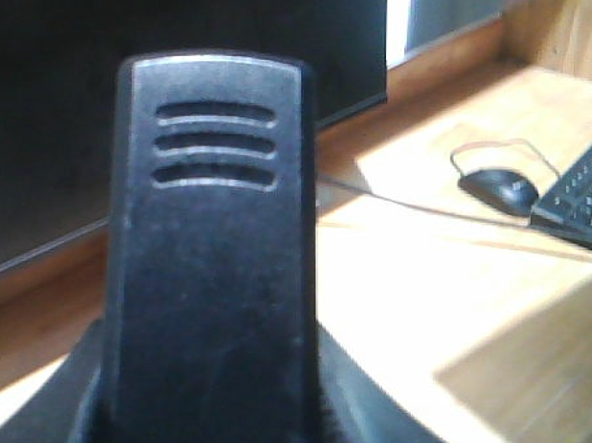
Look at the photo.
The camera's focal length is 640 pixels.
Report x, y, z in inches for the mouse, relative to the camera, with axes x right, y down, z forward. (14.5, -0.7, 31.4)
